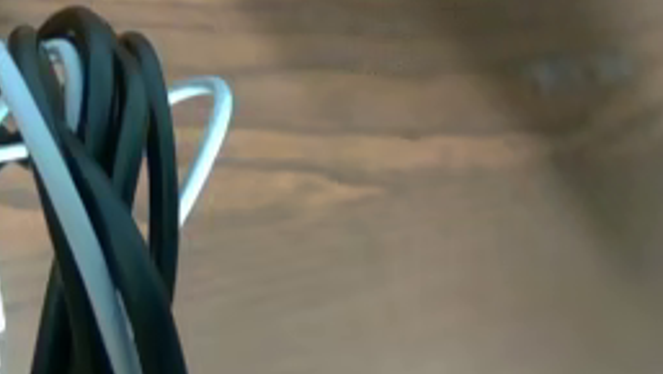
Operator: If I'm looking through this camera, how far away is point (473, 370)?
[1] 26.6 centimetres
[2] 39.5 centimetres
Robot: [2]
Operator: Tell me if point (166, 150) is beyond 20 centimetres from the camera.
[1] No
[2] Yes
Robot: [1]
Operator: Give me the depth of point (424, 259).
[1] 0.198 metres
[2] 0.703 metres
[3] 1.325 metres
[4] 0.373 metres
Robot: [4]
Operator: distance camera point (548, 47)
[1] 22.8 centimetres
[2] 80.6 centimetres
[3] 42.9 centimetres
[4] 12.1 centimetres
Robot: [3]
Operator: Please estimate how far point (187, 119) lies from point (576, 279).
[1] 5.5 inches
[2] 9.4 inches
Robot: [2]
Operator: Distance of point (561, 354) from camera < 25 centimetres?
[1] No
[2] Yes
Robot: [1]
